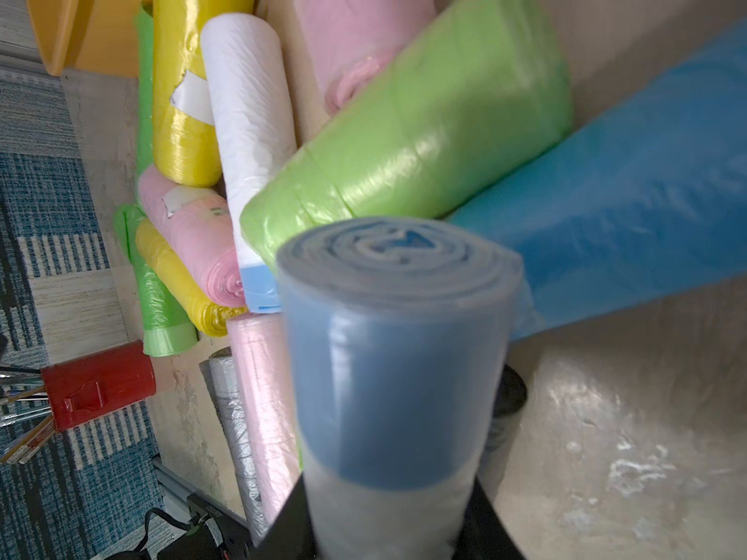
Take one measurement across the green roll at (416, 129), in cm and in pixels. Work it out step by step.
Physical size ≈ 13.8 cm
Edge pixels: (246, 238), (555, 41)
Apparent size = √((555 - 246)² + (238 - 41)²) = 366 px
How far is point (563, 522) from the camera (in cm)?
13.3
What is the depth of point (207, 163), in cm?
23.1
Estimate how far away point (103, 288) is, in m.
0.621
